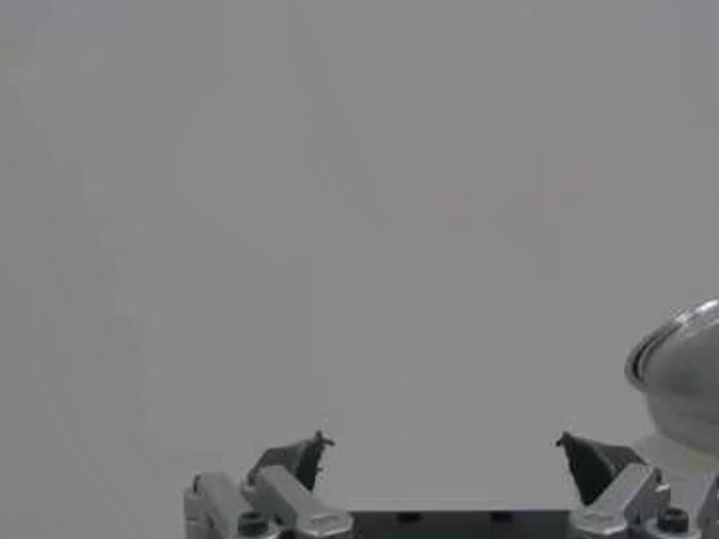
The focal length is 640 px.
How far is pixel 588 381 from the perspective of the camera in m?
0.56

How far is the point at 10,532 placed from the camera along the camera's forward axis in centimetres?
54.3

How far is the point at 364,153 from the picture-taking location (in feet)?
1.80

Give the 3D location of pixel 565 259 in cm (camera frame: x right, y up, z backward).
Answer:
(18.3, 0.9, -55.1)

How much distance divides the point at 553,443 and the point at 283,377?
249mm

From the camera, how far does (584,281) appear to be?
0.55m

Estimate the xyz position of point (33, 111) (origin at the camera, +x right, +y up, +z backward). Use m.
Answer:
(-0.263, 0.128, -0.543)

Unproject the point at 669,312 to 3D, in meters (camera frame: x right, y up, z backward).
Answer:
(0.278, -0.038, -0.547)

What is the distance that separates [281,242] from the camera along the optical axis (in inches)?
21.61

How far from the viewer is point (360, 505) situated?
1.810ft

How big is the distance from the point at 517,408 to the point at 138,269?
0.35 metres

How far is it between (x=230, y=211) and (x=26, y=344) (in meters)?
0.20

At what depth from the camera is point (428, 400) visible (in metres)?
0.55

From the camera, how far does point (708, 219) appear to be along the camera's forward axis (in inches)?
21.33

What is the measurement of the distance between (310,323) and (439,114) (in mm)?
211

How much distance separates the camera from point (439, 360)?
552mm

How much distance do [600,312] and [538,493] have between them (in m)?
0.17

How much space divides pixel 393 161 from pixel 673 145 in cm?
24.9
